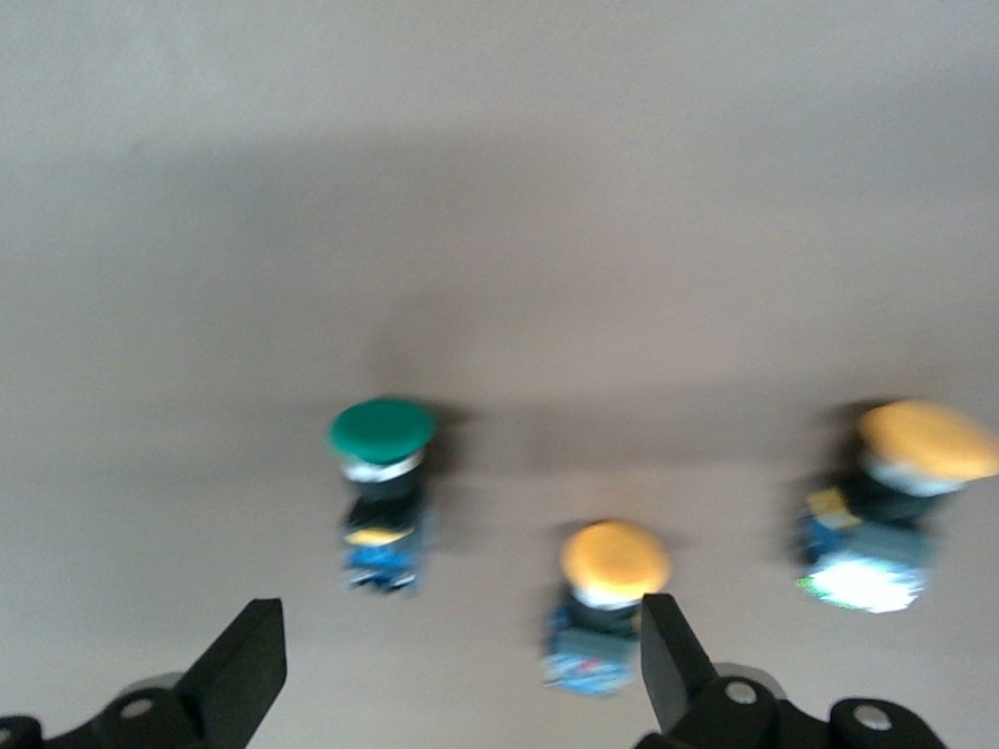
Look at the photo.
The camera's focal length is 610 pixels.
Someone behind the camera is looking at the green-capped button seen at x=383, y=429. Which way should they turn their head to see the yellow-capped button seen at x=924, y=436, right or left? Right
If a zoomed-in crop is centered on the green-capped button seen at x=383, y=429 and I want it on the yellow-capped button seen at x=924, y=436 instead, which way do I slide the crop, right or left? Right
